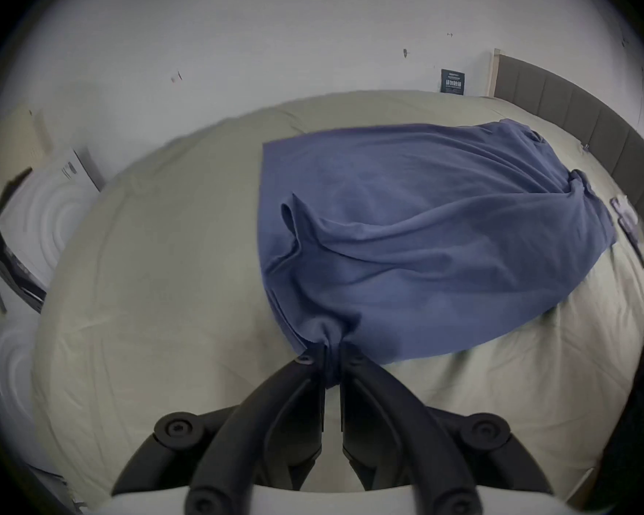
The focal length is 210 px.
- The point at 441,345 — depth? Reply in plain English.
- In camera coordinates, the point at 441,345 has a depth of 11.1 cm.
- From the point at 393,416, how far is the point at 234,326? Reply in plain English.
- Going straight from the point at 393,416 to the point at 234,326 covers 13.1 cm.
- What depth would a depth sensor at the camera report for the point at 393,416? Reply in plain English.
- The camera's distance to the point at 393,416 comes out to 5.0 cm.
- Which is at less depth: the point at 248,224 or the point at 234,326? Reply in plain English.
- Of the point at 248,224 and the point at 234,326, the shallower in depth is the point at 234,326.
- Estimate the camera's range to the point at 501,155. Reply in plain English.
- The estimated depth of the point at 501,155 from the camera is 22.9 cm.
- What distance separates the point at 237,345 from the camera? Reply in plain English.
- The point at 237,345 has a depth from the camera of 13.7 cm.
